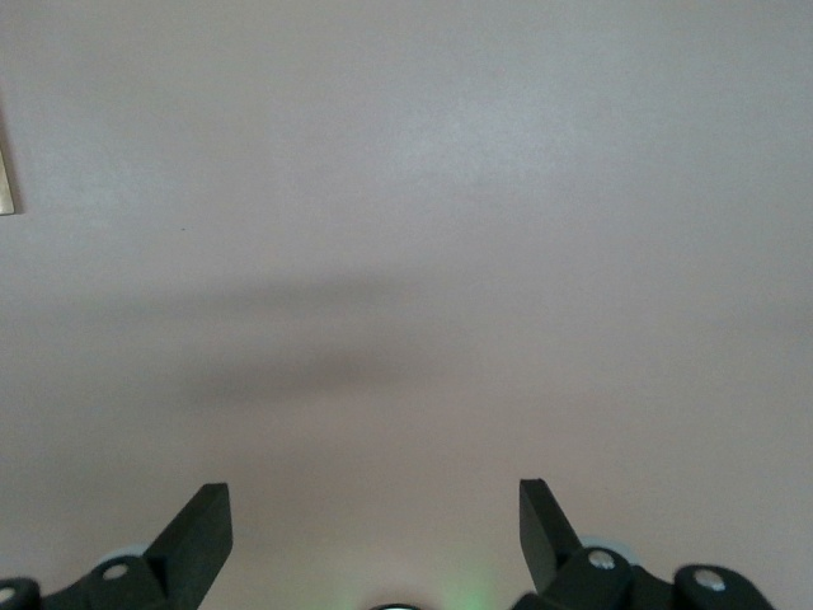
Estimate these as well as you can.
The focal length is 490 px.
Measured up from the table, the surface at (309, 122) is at 0.0 centimeters.
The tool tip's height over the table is 41.0 centimeters.
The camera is 55.8 centimeters above the table.
